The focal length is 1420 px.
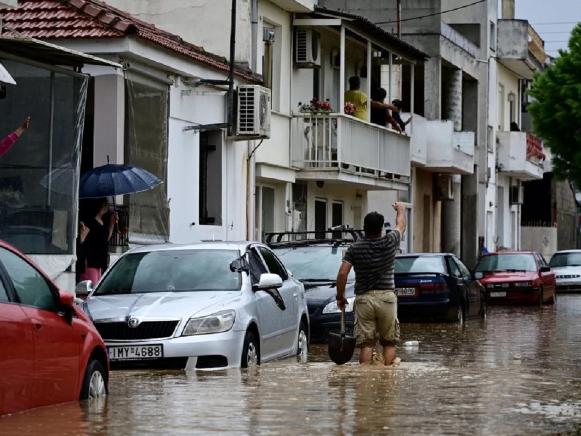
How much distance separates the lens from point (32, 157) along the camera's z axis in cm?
1683

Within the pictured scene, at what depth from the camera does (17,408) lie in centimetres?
947

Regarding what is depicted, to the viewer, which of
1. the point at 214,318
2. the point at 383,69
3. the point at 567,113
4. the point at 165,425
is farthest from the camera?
the point at 383,69

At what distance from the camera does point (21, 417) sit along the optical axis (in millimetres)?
9417

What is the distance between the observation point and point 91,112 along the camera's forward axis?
2228 centimetres

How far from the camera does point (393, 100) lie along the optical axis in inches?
1494

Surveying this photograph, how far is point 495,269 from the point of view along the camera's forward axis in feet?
116

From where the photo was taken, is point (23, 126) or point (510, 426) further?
point (23, 126)

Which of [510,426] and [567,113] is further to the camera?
[567,113]

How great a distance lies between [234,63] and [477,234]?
2682 centimetres

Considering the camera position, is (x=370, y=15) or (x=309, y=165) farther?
(x=370, y=15)

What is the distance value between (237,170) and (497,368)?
12.2 metres

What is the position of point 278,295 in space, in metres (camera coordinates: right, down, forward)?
(-0.13, 0.86, 15.59)

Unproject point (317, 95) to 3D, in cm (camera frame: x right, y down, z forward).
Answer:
(63, -291, 3365)

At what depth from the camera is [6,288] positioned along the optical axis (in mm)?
9722

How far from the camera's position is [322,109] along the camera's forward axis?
3100 cm

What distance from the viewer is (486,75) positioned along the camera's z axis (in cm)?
5108

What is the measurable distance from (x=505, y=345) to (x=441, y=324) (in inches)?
204

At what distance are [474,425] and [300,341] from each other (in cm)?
744

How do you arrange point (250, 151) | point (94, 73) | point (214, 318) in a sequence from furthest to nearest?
point (250, 151) > point (94, 73) > point (214, 318)

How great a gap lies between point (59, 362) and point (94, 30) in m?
11.8

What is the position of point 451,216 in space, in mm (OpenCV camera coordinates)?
(5484, -56, 48344)

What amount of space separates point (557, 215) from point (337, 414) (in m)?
59.6
